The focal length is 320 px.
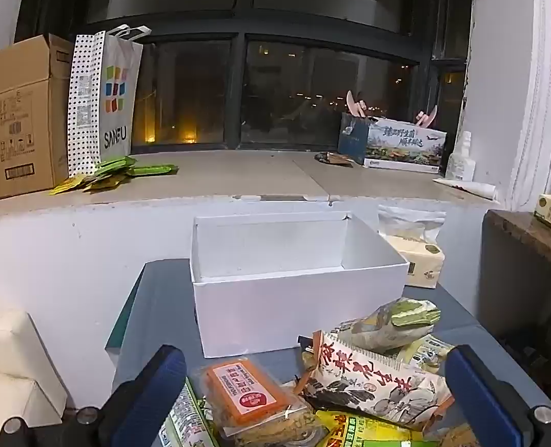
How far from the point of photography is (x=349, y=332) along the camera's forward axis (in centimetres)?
29.9

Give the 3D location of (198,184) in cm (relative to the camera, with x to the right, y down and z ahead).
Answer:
(-16.8, -8.7, 66.9)

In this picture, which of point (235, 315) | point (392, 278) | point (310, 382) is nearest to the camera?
point (310, 382)

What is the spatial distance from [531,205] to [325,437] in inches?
34.72

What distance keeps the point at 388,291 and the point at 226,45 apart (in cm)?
96.1

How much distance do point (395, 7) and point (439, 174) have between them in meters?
0.711

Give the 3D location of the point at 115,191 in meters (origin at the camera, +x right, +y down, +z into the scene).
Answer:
(-0.343, -0.074, 0.611)

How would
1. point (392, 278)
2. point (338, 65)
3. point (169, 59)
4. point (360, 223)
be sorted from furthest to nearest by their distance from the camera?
point (338, 65) > point (169, 59) > point (360, 223) > point (392, 278)

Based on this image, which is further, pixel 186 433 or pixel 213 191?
pixel 213 191

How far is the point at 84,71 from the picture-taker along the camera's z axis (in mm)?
639

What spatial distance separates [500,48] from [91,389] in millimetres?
1582

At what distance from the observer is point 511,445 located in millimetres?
49

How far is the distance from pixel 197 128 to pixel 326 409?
99.6cm

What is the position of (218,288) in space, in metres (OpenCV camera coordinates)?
(-0.064, 0.070, 0.339)

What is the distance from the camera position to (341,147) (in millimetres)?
1094

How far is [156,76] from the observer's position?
960 millimetres

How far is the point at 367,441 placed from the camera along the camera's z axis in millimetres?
243

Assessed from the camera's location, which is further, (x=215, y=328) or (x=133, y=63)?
(x=133, y=63)

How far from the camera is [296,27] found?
3.060 feet

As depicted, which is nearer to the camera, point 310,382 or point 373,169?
point 310,382

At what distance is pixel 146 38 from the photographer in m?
0.873

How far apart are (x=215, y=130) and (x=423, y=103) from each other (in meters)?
0.797

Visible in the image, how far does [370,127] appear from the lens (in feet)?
2.908
